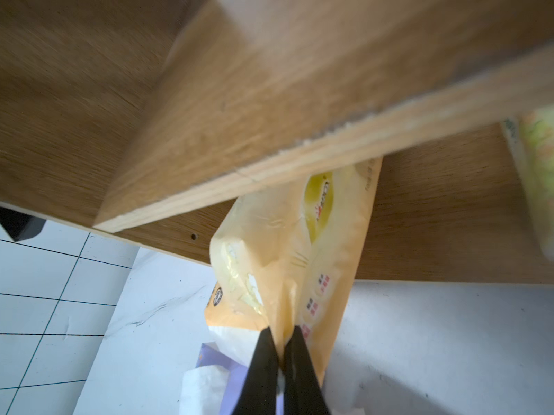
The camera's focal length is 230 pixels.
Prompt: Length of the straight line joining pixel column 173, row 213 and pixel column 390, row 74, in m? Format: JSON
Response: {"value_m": 0.091}

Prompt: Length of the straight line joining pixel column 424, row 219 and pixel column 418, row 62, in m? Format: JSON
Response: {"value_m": 0.152}

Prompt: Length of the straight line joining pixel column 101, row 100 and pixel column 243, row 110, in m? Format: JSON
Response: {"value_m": 0.154}

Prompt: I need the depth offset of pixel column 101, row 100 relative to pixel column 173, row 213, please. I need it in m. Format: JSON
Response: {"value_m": 0.066}

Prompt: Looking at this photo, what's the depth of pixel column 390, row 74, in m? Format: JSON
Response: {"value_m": 0.043}

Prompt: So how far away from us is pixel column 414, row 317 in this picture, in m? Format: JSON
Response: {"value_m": 0.163}

